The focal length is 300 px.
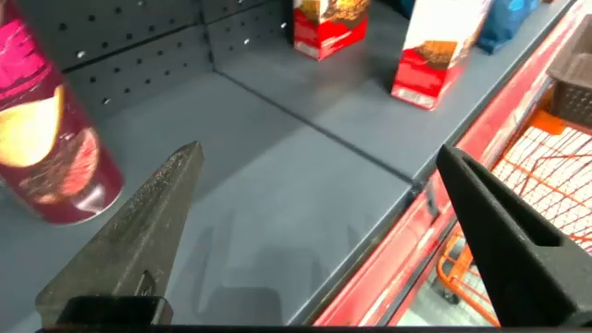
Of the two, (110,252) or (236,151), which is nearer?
(110,252)

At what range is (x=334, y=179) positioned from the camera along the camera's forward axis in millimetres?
262

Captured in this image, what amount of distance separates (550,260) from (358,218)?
0.165 m

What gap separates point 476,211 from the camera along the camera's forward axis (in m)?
0.098

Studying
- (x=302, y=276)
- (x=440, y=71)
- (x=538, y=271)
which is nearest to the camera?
(x=538, y=271)

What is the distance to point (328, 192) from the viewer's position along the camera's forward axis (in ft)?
0.832

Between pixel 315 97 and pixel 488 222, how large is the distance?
0.872ft

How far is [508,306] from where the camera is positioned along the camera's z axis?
0.274ft

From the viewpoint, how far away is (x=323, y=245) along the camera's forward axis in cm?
22.3

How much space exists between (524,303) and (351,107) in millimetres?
269

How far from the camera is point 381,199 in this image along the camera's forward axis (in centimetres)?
25.1

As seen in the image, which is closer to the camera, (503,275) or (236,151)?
(503,275)

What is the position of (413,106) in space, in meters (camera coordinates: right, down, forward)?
(0.128, -0.069, 0.329)

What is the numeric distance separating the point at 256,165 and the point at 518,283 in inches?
8.50

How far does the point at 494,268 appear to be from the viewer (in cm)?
9.0

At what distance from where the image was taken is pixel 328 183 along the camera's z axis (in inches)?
10.20

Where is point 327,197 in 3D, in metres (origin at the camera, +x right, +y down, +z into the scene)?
(0.027, 0.022, 0.250)

